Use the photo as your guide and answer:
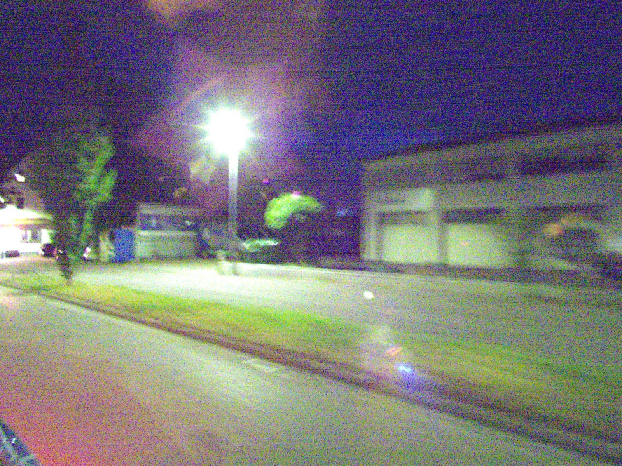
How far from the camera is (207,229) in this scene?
27.5 m

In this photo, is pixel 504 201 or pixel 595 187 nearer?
pixel 595 187

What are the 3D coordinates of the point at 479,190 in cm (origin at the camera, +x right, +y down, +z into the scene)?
(832, -203, 1932)

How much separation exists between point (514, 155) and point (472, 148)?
74.5 inches

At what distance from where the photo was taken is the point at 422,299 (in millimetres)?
9272

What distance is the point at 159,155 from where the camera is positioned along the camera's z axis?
32.6 metres

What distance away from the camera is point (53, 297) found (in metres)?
10.8

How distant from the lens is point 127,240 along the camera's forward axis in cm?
2552

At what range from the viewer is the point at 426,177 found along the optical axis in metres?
21.3

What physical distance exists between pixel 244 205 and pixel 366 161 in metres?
17.9

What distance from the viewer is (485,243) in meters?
19.4

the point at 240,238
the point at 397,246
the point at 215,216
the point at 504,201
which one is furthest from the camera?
the point at 215,216

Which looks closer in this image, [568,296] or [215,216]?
[568,296]

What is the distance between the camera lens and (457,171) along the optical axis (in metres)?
20.2

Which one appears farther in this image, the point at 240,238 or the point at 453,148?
the point at 240,238

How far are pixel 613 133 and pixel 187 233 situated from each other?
2519 centimetres

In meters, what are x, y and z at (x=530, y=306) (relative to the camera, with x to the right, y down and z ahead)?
(4.59, 1.50, 8.20)

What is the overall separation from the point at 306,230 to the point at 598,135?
12650 mm

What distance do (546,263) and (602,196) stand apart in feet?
11.3

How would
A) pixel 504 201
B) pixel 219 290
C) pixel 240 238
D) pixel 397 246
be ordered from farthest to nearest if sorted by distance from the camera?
1. pixel 240 238
2. pixel 397 246
3. pixel 504 201
4. pixel 219 290

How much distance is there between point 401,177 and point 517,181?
6.02m

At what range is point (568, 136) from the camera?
16.9 m

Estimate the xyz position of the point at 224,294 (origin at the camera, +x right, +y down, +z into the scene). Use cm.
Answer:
(-243, 167, 1084)
